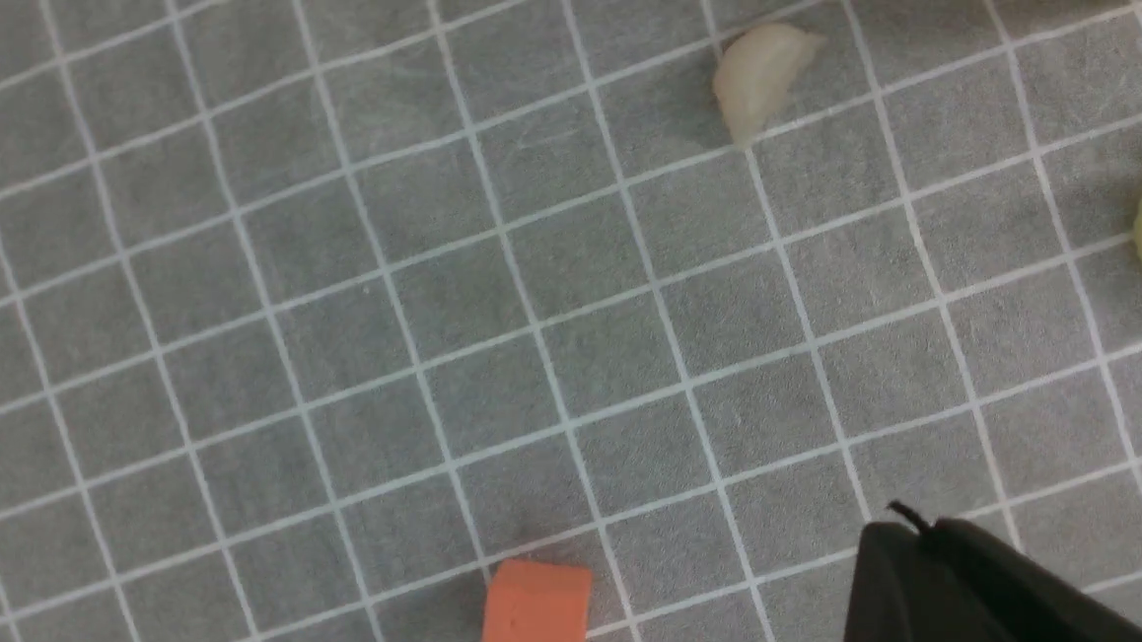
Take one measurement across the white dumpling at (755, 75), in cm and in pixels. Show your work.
Actual size ≈ 3.0 cm
Opposite edges: (721, 54), (790, 97)
Apparent size = √((790 - 721)² + (97 - 54)²) = 81 px
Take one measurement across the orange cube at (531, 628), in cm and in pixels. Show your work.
Actual size ≈ 3.6 cm
Opposite edges: (483, 623), (587, 634)
Apparent size = √((587 - 483)² + (634 - 623)²) = 105 px
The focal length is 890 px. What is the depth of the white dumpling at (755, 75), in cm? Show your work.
Depth = focal length · actual size / apparent size = 890 · 3.0 / 81 = 33.0 cm
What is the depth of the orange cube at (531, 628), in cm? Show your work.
Depth = focal length · actual size / apparent size = 890 · 3.6 / 105 = 30.5 cm
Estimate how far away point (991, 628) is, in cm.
9.1
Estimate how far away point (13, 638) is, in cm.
36.3
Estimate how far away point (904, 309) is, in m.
0.33
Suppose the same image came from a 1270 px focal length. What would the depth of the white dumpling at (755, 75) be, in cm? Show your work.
Depth = focal length · actual size / apparent size = 1270 · 3.0 / 81 = 47.0 cm
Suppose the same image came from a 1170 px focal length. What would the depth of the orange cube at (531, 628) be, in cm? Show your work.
Depth = focal length · actual size / apparent size = 1170 · 3.6 / 105 = 40.1 cm
